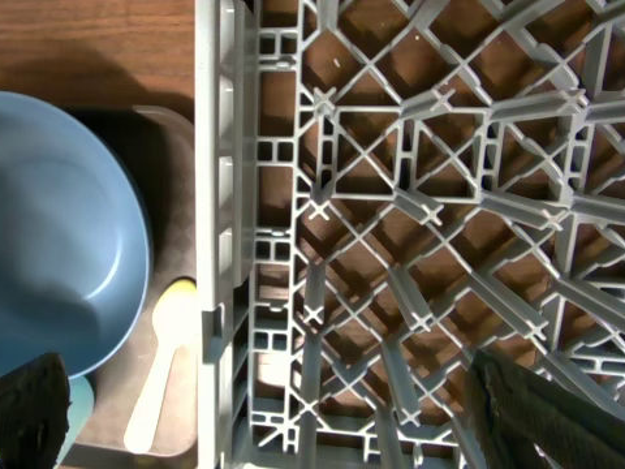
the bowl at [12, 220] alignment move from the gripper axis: 0.195 m left / 0.057 m down
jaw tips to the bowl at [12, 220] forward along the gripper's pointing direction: 0.230 m
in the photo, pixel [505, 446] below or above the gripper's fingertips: below
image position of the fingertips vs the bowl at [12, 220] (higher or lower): lower
